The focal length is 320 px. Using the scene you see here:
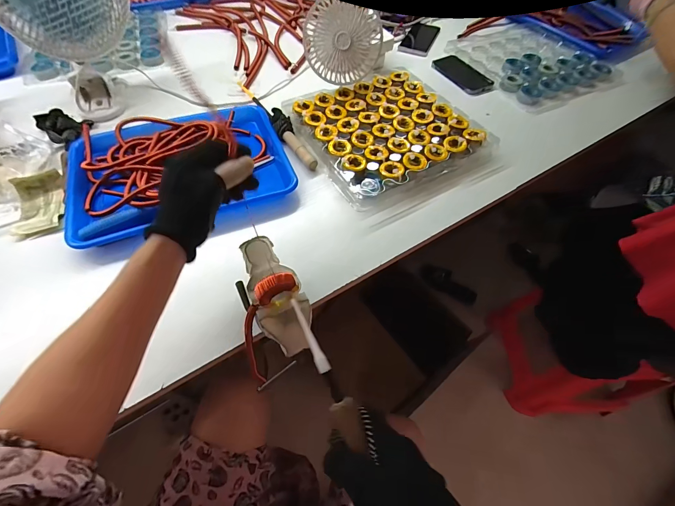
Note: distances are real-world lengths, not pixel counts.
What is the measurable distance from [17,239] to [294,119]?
46.9cm

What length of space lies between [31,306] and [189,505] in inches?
13.48

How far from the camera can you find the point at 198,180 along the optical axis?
0.307 meters

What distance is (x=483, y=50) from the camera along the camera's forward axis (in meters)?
0.821

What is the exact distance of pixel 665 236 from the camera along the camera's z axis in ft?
2.038

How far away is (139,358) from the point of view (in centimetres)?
30.1

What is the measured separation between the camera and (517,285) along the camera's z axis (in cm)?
132.1

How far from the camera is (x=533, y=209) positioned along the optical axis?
1.257 m

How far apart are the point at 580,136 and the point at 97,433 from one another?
85.0 centimetres

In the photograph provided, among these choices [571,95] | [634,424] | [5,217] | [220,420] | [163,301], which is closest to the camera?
[163,301]

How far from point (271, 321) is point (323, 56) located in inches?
20.82

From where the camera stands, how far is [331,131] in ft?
1.888

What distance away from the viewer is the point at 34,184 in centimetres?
51.6

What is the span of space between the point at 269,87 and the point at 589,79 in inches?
27.79

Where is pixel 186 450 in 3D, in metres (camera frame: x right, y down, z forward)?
(-0.204, 0.268, 0.440)

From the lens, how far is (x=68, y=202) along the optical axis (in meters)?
0.481

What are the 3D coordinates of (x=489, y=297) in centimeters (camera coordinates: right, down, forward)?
(65.5, 19.3, 140.2)

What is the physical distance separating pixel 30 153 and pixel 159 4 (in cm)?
65.8

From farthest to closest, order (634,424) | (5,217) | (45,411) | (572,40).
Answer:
(634,424), (572,40), (5,217), (45,411)

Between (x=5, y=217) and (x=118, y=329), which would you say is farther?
(x=5, y=217)

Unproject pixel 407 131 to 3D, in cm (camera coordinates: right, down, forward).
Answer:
(12.5, -21.8, 58.1)

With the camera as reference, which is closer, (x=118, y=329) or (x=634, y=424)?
(x=118, y=329)

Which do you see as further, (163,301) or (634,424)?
(634,424)
